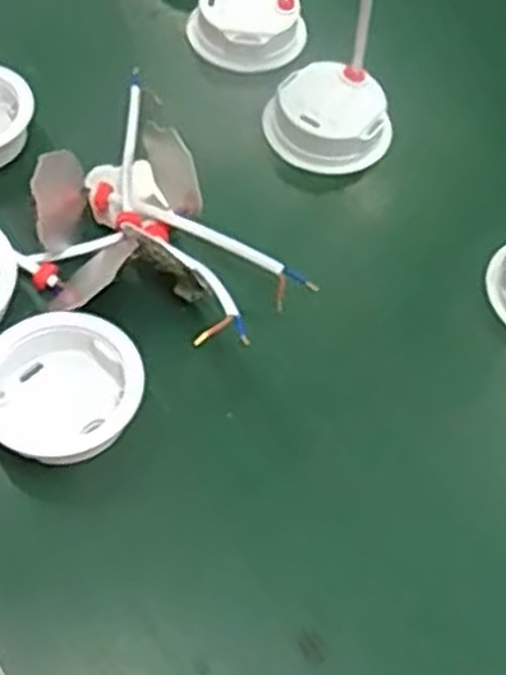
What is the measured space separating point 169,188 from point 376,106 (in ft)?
0.41

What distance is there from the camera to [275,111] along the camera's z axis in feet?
1.66

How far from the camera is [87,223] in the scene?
467 mm

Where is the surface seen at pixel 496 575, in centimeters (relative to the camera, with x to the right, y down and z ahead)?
(10.9, 10.8, 41.4)

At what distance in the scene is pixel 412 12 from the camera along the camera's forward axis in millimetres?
679

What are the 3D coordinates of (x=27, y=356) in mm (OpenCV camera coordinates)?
(-105, 9, 413)

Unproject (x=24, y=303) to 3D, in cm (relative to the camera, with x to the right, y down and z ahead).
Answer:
(-11.3, -1.7, 44.2)

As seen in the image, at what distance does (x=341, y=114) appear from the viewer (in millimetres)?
500

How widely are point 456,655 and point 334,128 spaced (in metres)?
0.27

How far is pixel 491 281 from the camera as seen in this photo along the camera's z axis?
0.47m

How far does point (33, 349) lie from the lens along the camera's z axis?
41.4cm

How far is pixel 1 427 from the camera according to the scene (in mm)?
396

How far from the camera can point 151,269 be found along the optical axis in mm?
455

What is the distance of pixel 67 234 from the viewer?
469 millimetres

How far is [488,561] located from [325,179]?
22.7cm
